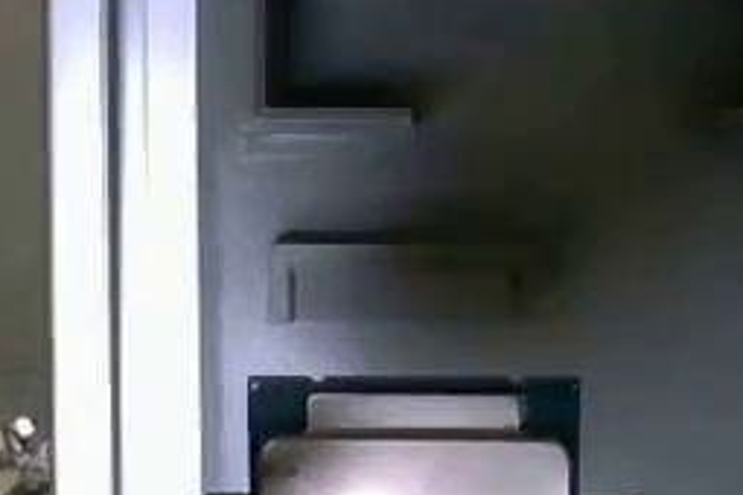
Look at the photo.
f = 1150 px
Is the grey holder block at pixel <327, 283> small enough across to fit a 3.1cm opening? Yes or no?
Yes.
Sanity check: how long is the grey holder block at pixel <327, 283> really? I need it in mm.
54
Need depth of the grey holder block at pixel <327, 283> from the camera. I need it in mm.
242
